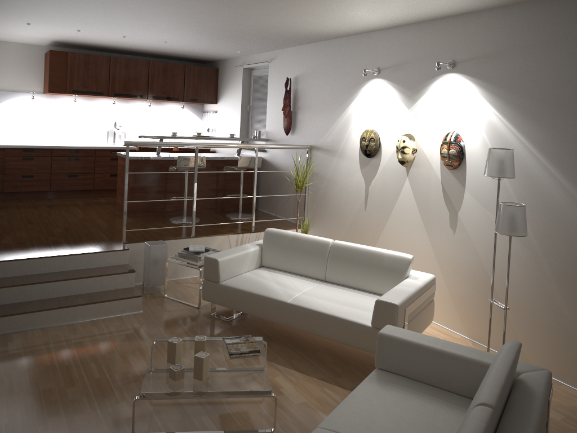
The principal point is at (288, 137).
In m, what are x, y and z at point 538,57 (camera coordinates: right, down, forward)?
(1.90, -0.61, 3.76)

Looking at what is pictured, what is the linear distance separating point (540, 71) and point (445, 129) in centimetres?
98

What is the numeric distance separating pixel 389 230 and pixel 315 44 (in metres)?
2.55

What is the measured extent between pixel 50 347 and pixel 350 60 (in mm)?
4015

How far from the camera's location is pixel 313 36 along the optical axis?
5.85 m

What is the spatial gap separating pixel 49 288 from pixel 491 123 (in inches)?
158

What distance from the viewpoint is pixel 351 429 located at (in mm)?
2233

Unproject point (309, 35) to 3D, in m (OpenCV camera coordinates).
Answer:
(0.24, -1.19, 5.75)

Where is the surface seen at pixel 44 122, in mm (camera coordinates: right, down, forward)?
(-3891, -246, 7877)

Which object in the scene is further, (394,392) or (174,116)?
(174,116)

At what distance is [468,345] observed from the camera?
13.4 feet

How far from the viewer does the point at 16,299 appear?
413 cm

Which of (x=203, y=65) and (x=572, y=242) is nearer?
(x=572, y=242)

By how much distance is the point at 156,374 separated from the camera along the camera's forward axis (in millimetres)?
2911

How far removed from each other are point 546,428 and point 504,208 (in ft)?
4.21

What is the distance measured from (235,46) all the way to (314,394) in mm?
4805

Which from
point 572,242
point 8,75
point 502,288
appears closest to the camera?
point 572,242

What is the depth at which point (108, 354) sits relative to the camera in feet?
11.9

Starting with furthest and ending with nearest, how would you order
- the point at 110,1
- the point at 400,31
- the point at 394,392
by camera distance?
the point at 400,31, the point at 110,1, the point at 394,392

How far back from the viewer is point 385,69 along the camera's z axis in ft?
17.0

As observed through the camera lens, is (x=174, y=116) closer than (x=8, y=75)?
No

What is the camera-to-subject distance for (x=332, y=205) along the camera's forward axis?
5.87m

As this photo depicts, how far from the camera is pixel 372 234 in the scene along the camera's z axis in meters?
5.26
